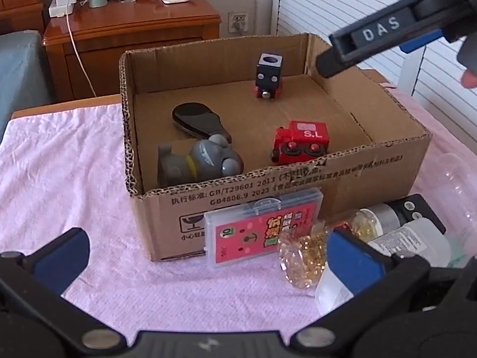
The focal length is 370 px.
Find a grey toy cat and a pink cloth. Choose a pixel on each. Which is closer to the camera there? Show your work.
Grey toy cat: pixel (211, 159), depth ~ 28.8 cm
Pink cloth: pixel (56, 177), depth ~ 35.0 cm
Comparison: 28.8 < 35.0
Answer: grey toy cat
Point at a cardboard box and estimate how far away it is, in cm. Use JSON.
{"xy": [374, 179], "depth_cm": 27.7}
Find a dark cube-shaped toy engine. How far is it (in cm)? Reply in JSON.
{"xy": [268, 86], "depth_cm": 41.8}
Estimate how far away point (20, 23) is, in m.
0.947
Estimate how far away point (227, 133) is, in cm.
35.0
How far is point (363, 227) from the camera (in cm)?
24.9
